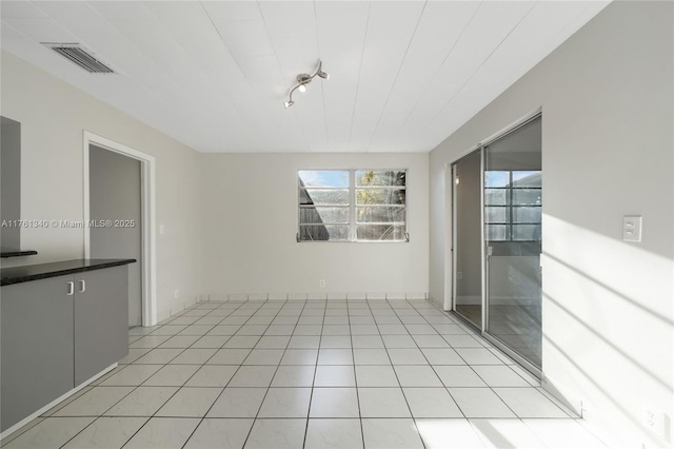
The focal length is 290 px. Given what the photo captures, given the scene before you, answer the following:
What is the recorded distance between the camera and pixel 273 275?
17.3 ft

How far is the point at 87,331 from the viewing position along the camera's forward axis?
7.77 feet

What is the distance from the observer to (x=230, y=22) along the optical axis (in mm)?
1918

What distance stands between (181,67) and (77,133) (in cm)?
131

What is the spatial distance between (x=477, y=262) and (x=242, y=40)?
4.23 m

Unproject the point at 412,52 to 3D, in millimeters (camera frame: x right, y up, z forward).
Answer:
(580, 1327, 2238)

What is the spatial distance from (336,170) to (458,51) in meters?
3.32

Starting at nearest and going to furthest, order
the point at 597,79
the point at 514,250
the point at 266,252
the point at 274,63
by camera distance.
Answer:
the point at 597,79
the point at 274,63
the point at 514,250
the point at 266,252

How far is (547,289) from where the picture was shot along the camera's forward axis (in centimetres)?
232

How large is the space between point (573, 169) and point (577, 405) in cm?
165

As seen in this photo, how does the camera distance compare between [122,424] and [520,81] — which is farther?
[520,81]

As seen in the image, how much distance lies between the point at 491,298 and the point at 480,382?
1111mm

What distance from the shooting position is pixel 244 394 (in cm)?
232

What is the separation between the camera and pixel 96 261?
2.66m

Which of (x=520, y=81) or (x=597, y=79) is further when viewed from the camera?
(x=520, y=81)

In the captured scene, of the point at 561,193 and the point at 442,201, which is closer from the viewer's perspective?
the point at 561,193

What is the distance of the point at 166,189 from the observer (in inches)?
169

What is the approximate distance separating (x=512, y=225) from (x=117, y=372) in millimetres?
4023

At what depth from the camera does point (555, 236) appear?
7.34ft

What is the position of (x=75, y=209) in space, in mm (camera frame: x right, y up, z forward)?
(-2473, 144, 2744)

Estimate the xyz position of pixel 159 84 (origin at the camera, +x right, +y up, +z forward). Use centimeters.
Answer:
(-167, 131, 273)

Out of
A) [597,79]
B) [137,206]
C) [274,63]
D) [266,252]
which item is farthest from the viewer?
[266,252]

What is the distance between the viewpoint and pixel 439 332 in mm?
3652
